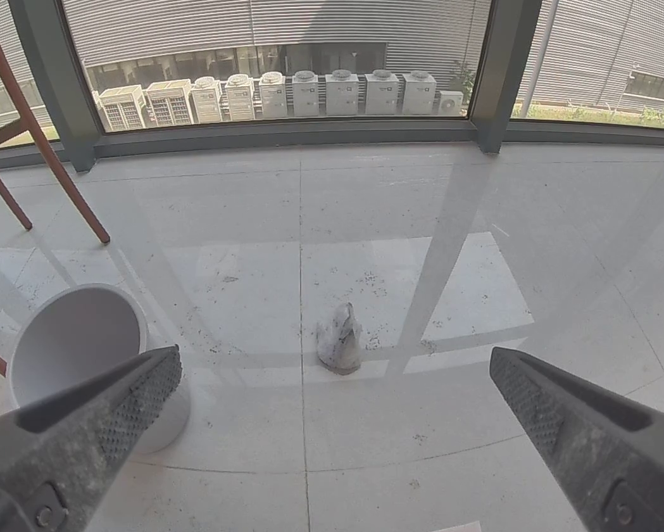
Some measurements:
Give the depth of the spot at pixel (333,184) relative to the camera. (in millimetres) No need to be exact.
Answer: 946
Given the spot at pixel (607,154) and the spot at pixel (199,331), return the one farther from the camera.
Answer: spot at pixel (607,154)
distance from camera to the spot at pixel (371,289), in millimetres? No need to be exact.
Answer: 736
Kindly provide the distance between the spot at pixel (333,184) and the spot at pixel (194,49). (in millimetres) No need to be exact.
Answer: 632
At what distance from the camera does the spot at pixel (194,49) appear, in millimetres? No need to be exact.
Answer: 844
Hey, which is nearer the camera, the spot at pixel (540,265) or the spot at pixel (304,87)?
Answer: spot at pixel (540,265)
